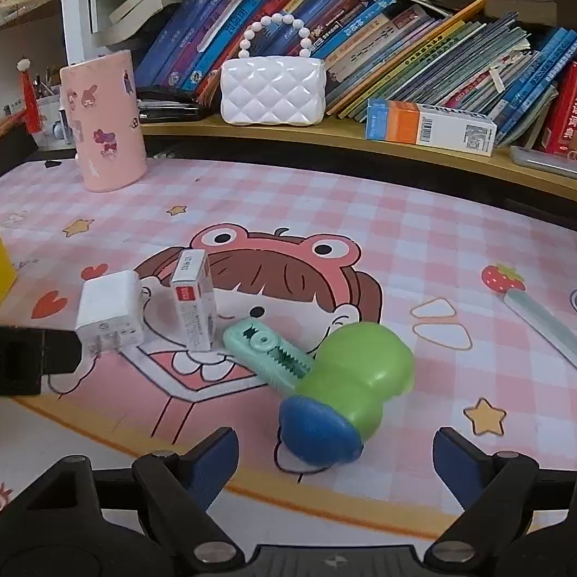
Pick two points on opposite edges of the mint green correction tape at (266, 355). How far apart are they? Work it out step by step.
True size ≈ 2.5 cm
Edge pixels: (252, 370), (278, 335)
Size in the image = sqrt((278 - 252)^2 + (370 - 335)^2) = 44 px
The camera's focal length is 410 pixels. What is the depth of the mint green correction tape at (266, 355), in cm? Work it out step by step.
Depth = focal length * true size / size in the image = 410 * 2.5 / 44 = 23.3 cm
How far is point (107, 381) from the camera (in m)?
0.22
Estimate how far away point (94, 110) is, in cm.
33.5
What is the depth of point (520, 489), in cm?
7.4
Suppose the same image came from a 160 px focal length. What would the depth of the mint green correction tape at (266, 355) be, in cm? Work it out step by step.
Depth = focal length * true size / size in the image = 160 * 2.5 / 44 = 9.1 cm
